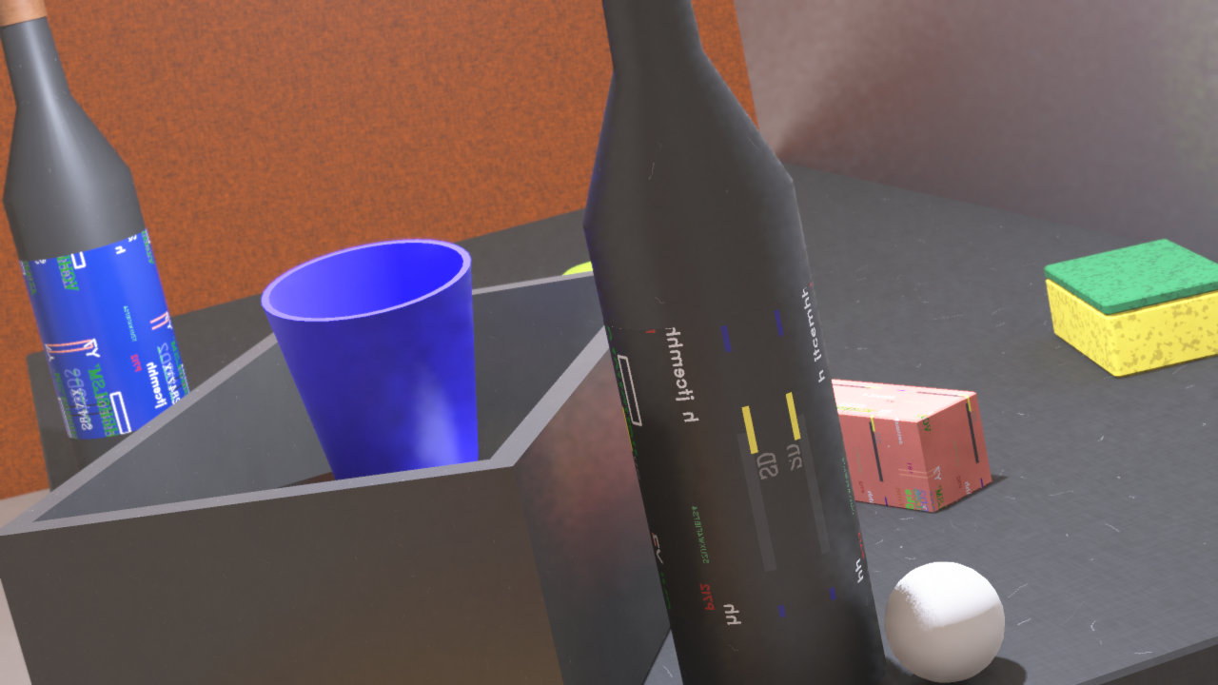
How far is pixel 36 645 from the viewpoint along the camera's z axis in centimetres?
76.4

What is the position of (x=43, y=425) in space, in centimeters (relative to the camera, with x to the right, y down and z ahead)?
(-40.3, 5.9, 150.2)

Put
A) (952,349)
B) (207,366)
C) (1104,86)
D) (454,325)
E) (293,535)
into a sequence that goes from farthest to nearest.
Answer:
(207,366) → (1104,86) → (952,349) → (454,325) → (293,535)

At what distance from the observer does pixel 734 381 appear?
28.48 inches

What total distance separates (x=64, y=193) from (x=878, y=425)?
0.524 meters

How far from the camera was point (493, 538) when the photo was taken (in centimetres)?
71.1

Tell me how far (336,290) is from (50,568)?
0.199 metres

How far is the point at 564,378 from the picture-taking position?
80.4cm

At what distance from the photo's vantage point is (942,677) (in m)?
0.745

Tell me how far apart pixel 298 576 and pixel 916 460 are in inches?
12.43

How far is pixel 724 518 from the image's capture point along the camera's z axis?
73.6cm

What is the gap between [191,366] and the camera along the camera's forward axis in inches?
62.73

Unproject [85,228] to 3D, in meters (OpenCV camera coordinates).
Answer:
(-0.302, -0.066, 1.216)

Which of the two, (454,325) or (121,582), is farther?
(454,325)

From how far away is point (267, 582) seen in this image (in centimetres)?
73.5

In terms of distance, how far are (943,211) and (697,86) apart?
868 millimetres

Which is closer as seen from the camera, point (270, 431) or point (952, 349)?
point (270, 431)
